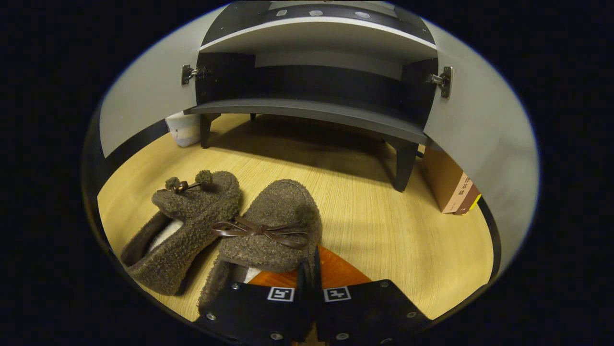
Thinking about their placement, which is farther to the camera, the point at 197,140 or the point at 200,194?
the point at 197,140

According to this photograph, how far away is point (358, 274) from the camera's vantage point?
8.3 cm

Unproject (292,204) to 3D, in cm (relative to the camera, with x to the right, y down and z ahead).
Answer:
(-1.4, 2.8, 13.4)

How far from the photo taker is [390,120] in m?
0.19

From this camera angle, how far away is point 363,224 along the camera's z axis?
0.610ft

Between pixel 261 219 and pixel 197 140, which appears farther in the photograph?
pixel 197 140

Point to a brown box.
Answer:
[451, 185]

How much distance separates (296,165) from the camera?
28.4 centimetres

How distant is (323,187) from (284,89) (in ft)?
1.33

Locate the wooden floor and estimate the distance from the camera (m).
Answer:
[383,230], 0.178 m

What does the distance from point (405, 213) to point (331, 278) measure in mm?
186

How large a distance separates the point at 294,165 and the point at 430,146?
0.23m

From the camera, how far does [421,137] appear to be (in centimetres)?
15.7

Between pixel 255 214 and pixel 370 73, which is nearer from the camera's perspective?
pixel 255 214

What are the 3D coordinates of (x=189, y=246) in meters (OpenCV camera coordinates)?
(-0.111, 0.074, 0.096)

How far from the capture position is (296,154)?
315 mm

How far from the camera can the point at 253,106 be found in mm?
198

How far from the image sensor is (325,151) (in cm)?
33.5

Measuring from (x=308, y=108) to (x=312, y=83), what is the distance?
30.6 centimetres
